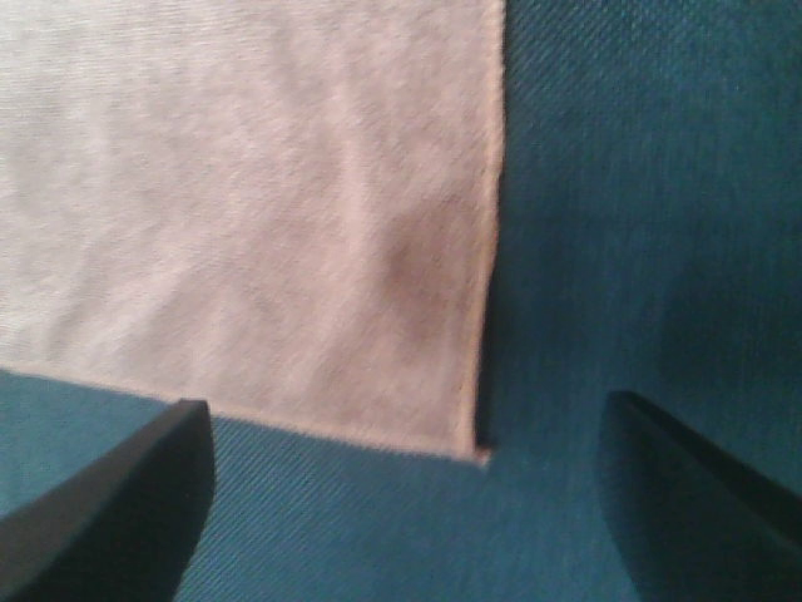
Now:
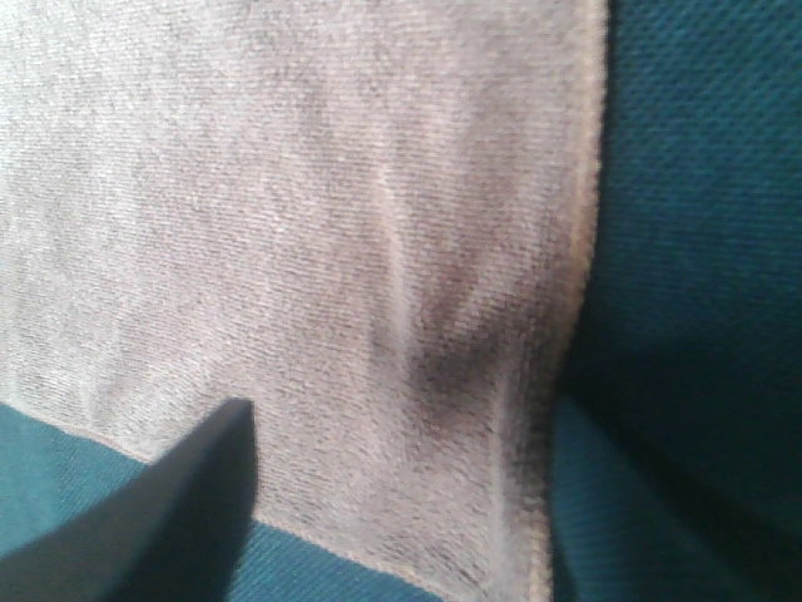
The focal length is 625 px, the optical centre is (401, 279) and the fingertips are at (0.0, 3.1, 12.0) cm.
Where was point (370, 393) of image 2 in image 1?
[323, 281]
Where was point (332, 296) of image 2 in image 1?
[292, 200]
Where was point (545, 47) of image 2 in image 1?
out of view
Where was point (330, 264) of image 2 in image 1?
[291, 171]
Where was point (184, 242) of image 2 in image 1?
[154, 169]
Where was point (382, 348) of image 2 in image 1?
[335, 237]
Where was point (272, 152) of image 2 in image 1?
[243, 81]
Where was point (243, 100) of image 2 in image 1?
[218, 40]
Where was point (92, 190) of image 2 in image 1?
[64, 130]
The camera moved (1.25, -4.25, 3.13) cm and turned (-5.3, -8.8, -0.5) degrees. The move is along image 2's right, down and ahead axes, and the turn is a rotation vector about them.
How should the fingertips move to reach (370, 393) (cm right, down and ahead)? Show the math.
In image 1: (323, 281)
Lens distortion: small
Corrected for the turn = (323, 281) rotated by (5.3, 8.8, 0.5) degrees = (420, 223)
Disparity in y = 223 − 393 = -170 px
Pixels from centre = 223 − 279 = -56 px
Depth = (focal length × move down − pixels from centre × move ahead) / disparity = (625 × (-4.25) − (-56) × 3.13) / (-170) = (-2656.25 − (-175.28)) / (-170) = -2480.97 / (-170) = 14.6 cm
Right of the camera = (x − centre x) × depth / focal length = (370 − 401) × 14.6 / 625 = -0.7 cm
Down from the camera = (y − centre y) × depth / focal length = (393 − 279) × 14.6 / 625 = 2.7 cm
From the fingertips = (right, down, depth) − fingertips = (-0.7, 2.7, 14.6) − (0.0, 3.1, 12.0) = (-0.7, -0.4, 2.6) cm
Between the fingers? no
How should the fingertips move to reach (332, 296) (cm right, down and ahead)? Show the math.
In image 1: (292, 200)
Lens distortion: small
Corrected for the turn = (292, 200) rotated by (5.3, 8.8, 0.5) degrees = (389, 141)
Disparity in y = 141 − 296 = -155 px
Pixels from centre = 141 − 279 = -138 px
Depth = (focal length × move down − pixels from centre × move ahead) / disparity = (625 × (-4.25) − (-138) × 3.13) / (-155) = (-2656.25 − (-431.94)) / (-155) = -2224.31 / (-155) = 14.4 cm
Right of the camera = (x − centre x) × depth / focal length = (332 − 401) × 14.4 / 625 = -1.6 cm
Down from the camera = (y − centre y) × depth / focal length = (296 − 279) × 14.4 / 625 = 0.4 cm
From the fingertips = (right, down, depth) − fingertips = (-1.6, 0.4, 14.4) − (0.0, 3.1, 12.0) = (-1.6, -2.7, 2.4) cm
Between the fingers? no
